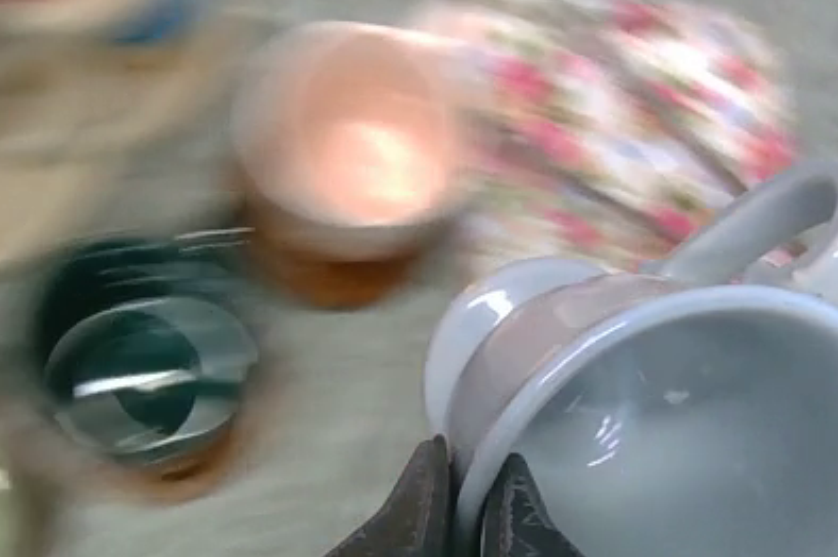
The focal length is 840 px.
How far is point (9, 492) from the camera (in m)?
0.371
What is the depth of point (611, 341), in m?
0.119
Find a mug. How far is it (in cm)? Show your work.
Location: (143, 349)
Opposite edges: (41, 385), (241, 318)
Size in the image = √((241 − 41)² + (385 − 318)²) = 211 px
Actual size ≈ 8.2 cm
Depth = focal length × actual size ÷ size in the image = 840 × 8.2 ÷ 211 = 32.6 cm
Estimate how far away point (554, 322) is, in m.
0.136
